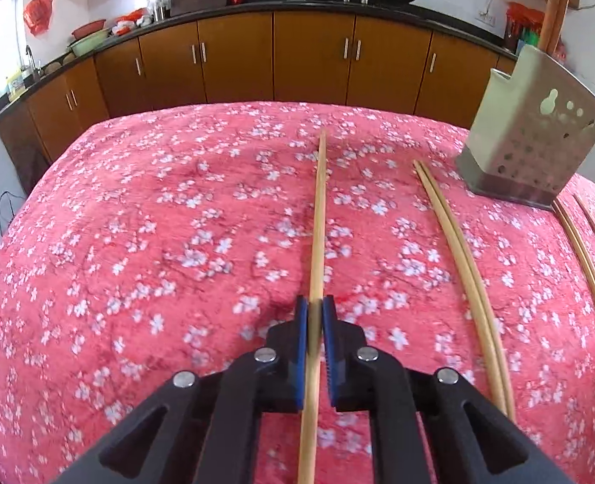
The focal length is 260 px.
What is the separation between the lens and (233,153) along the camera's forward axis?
0.21 m

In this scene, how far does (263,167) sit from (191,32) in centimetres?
134.2

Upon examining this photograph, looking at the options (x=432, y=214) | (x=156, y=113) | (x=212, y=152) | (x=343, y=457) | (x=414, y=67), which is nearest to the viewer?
(x=343, y=457)

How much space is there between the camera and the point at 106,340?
0.369ft

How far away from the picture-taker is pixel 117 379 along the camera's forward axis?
10.0 centimetres

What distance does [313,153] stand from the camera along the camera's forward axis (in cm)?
21.4

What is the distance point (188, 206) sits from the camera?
0.574ft

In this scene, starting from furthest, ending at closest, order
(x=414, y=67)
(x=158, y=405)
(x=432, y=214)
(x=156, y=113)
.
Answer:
(x=414, y=67) → (x=156, y=113) → (x=432, y=214) → (x=158, y=405)

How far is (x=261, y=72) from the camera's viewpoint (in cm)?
112.7

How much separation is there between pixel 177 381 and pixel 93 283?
4.97 inches

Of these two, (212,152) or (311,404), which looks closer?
(311,404)

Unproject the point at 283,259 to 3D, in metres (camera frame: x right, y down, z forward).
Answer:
(-0.008, 0.010, 0.149)

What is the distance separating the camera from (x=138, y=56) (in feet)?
3.26

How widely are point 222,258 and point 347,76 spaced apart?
4.305 ft

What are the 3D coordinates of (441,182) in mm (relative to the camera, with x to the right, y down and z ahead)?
(125, -52, 199)

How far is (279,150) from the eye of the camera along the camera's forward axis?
0.709 feet

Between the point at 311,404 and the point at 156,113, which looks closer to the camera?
the point at 311,404

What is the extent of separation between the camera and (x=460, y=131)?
265 millimetres

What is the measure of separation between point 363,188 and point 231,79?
1.33 meters

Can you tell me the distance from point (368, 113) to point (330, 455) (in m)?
0.32

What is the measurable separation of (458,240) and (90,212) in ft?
0.95

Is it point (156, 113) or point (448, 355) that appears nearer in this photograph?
point (448, 355)

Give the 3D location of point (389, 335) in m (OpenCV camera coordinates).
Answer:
(0.047, 0.048, 0.122)
